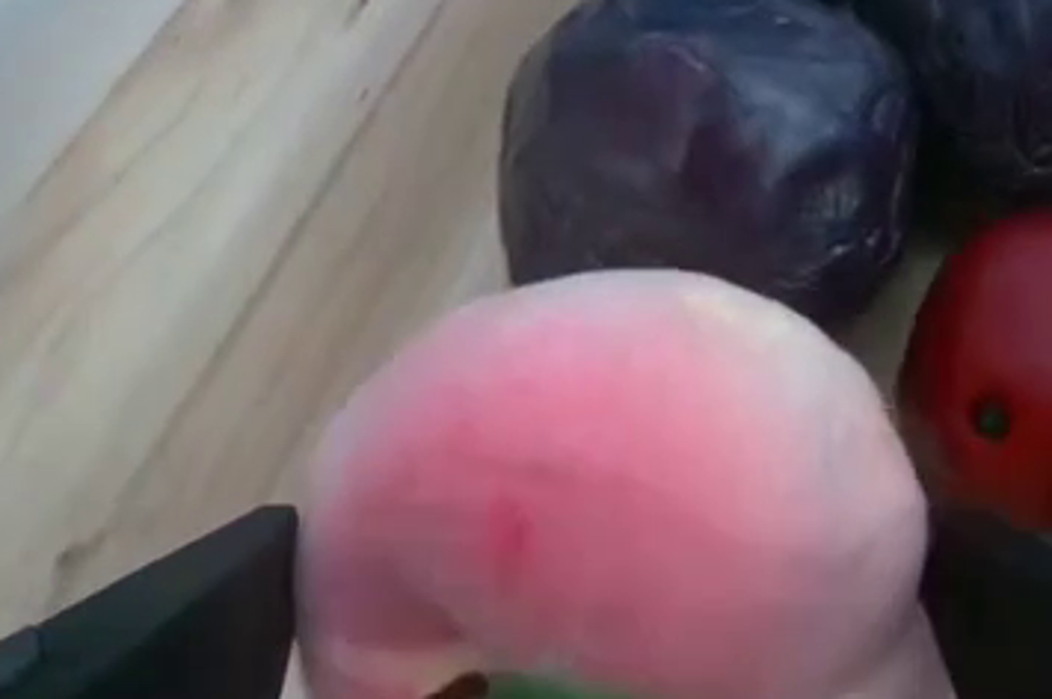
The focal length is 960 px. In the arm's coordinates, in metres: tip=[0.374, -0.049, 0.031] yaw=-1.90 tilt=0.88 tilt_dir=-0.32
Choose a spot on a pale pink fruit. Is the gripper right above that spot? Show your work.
Pale pink fruit: pixel (611, 522)
Spot straight below the gripper: (631, 549)
Offset right in the image: about -0.003 m
Offset up in the image: about -0.005 m (as if seen from straight overhead; perspective puts the point's pixel above the landing spot)
Image right, in the arm's axes = (cos(yaw), sin(yaw)) = (cos(-1.90), sin(-1.90)) = (-0.323, -0.946)
Image up, in the arm's axes = (-sin(yaw), cos(yaw)) = (0.946, -0.323)
Move = offset right * image right + offset up * image up = -0.003 * (-0.323, -0.946) + (-0.005) * (0.946, -0.323) = (-0.004, 0.004) m
Target = tip + move = (0.374, -0.049) + (-0.004, 0.004) = (0.370, -0.045) m
Length of the move = sqrt((-0.004)^2 + 0.004^2) = 0.006 m
Lined up (within 0.02 m)? 0.006 < 0.02, so yes
